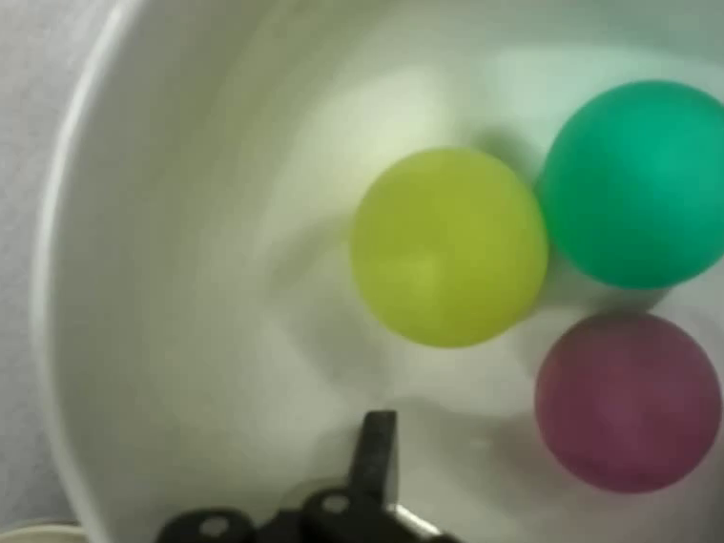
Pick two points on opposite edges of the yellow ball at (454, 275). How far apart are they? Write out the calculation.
Actual span ~ 3.9 cm
Endpoints: (429, 150), (468, 345)
Span in the image = sqrt((468 - 429)**2 + (345 - 150)**2) = 199 px
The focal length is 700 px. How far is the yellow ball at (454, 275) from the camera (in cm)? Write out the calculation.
Depth = focal length * actual span / span in the image = 700 * 3.9 / 199 = 13.7 cm
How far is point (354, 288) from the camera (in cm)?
15.9
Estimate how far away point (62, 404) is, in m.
0.104
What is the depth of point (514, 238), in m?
0.135
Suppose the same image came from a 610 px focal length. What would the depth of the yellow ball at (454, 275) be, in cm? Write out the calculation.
Depth = focal length * actual span / span in the image = 610 * 3.9 / 199 = 12.0 cm
